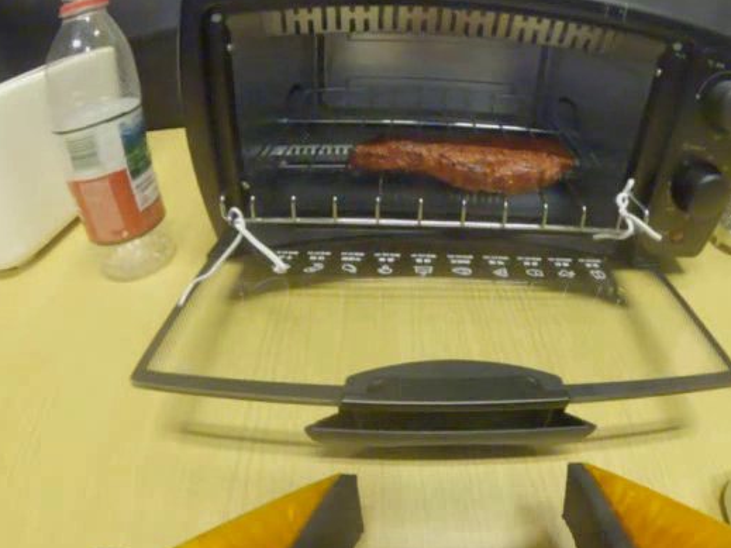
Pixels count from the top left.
- Looking at this photo, what's the depth of the surface at (623, 351)?
- 23.1 centimetres.
- Where along the depth axis is the surface at (558, 330), counting from the camera?
- 25.3 centimetres.
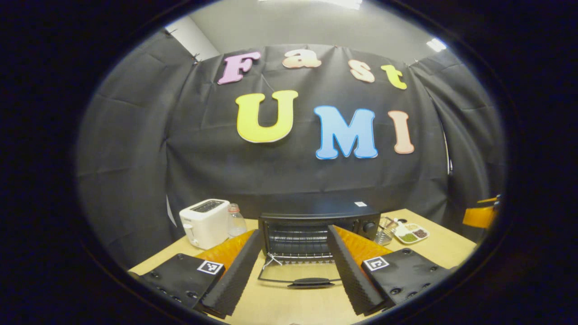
- Looking at this photo, what's the depth of the surface at (292, 70)?
- 74.5 centimetres.
- Where along the depth axis is the surface at (340, 243), counting from the camera?
- 10.4 centimetres.
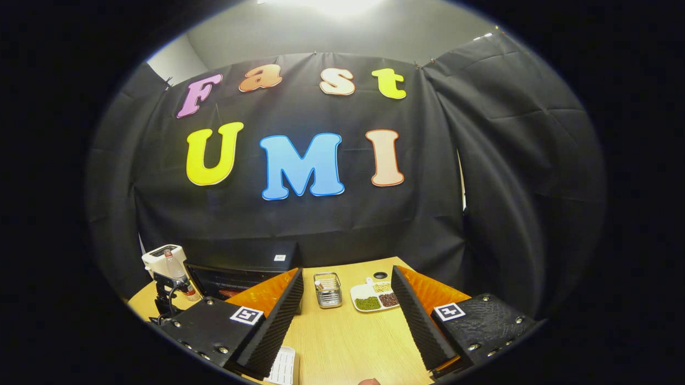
- Looking at this photo, what's the depth of the surface at (359, 209)?
- 73.1 centimetres.
- Where along the depth axis is the surface at (328, 330), counting from the camera?
- 30.1 centimetres.
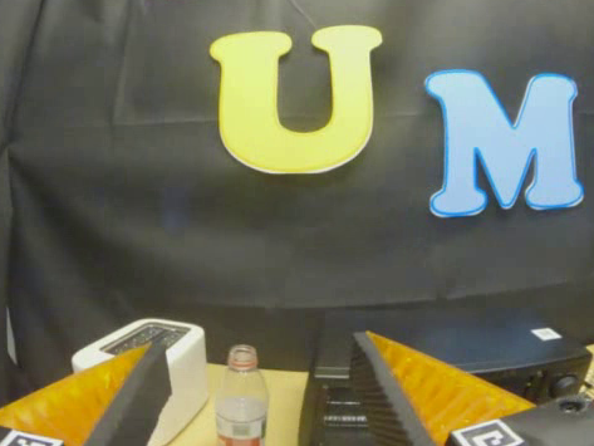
- Looking at this photo, what's the depth of the surface at (99, 57)?
- 80.6 centimetres.
- Where along the depth axis is the surface at (278, 224), counting from the camera?
- 78.9 centimetres.
